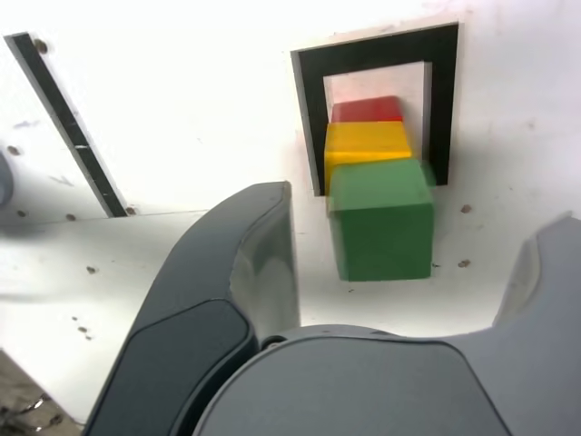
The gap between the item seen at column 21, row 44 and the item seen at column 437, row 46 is 17.0 centimeters.
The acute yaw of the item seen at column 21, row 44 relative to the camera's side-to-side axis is 78 deg.
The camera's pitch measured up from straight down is 36 deg.
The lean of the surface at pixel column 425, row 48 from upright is 89 deg.
